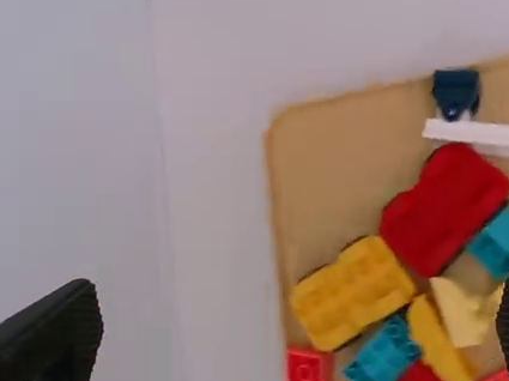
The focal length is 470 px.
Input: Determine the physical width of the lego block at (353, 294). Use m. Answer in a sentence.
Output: The breadth of the lego block at (353, 294) is about 0.053 m.
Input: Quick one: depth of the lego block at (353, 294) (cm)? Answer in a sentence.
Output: From the viewpoint of this photo, the lego block at (353, 294) is 35.8 cm away.
